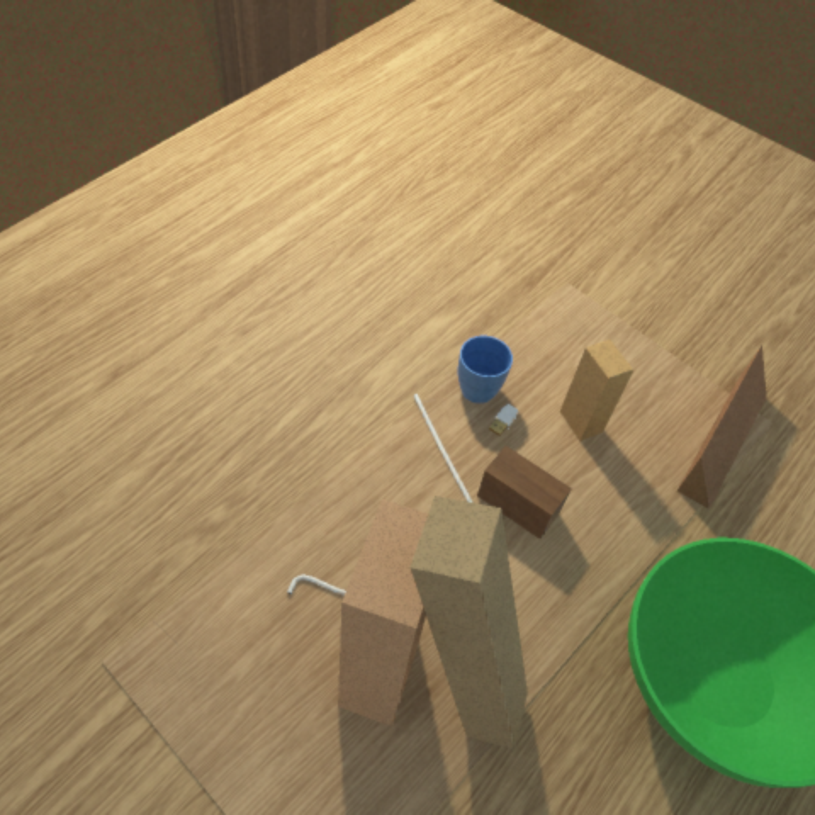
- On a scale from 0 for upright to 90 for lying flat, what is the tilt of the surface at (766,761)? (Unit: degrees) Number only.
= 50
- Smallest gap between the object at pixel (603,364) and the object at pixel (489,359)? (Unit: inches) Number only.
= 2.2
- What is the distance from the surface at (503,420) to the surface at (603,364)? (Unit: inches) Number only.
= 4.3
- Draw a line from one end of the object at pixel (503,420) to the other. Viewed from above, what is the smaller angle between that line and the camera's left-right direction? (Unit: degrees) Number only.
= 55
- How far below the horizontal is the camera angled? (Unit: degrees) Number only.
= 55
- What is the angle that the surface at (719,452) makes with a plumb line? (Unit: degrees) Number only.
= 28
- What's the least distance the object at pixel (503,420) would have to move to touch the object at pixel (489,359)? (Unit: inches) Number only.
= 0.5
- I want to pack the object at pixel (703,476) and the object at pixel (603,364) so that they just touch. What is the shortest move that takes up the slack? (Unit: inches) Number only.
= 3.2
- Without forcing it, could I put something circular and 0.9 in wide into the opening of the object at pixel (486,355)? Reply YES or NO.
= YES
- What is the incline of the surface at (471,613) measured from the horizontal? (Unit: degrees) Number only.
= 90
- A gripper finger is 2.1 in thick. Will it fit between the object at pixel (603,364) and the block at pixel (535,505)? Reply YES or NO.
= YES
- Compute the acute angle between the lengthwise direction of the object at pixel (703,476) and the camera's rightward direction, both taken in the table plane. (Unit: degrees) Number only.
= 56
